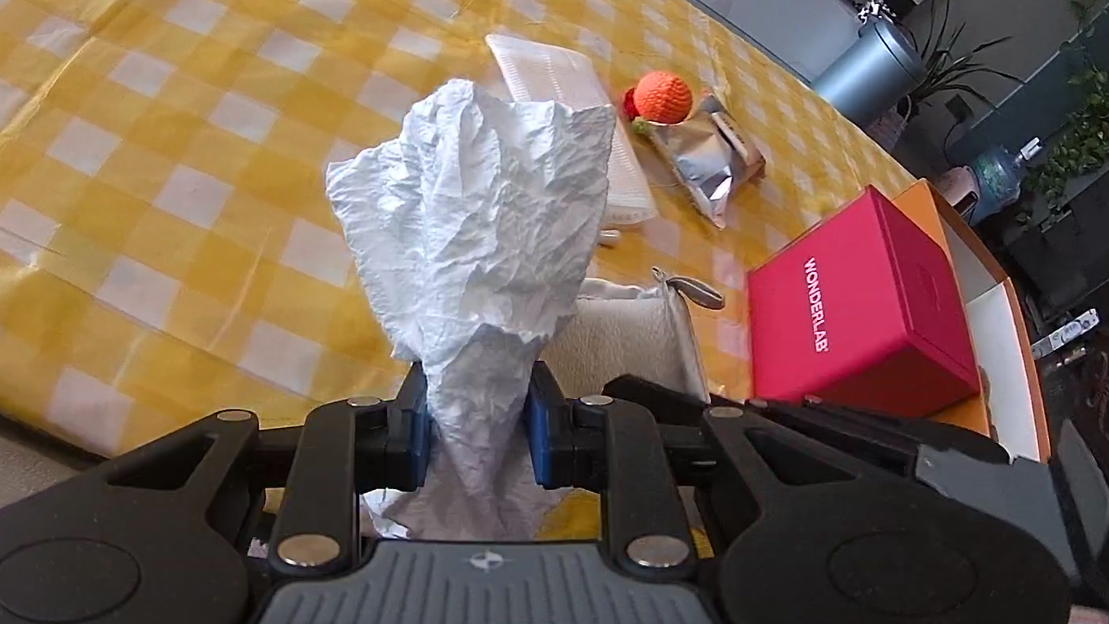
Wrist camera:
- lens-to-small orange crocheted ball at 662,96 distance (millimetres): 393
